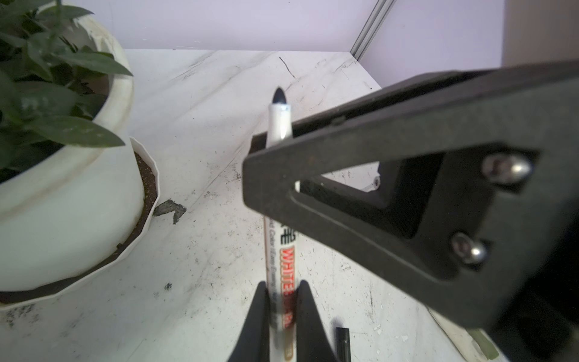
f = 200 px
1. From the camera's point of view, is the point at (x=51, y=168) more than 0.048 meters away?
yes
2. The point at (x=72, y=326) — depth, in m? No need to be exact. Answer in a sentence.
I'd estimate 0.16 meters.
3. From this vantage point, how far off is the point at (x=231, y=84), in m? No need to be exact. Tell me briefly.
0.36 meters.
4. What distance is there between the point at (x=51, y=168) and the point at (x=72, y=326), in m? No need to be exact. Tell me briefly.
approx 0.16 meters
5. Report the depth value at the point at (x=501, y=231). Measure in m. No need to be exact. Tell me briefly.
Depth: 0.05 meters.
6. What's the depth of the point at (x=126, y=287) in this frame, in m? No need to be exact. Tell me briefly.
Roughly 0.18 meters from the viewpoint.
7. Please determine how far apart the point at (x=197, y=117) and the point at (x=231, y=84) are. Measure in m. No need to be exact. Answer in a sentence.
My estimate is 0.10 meters.
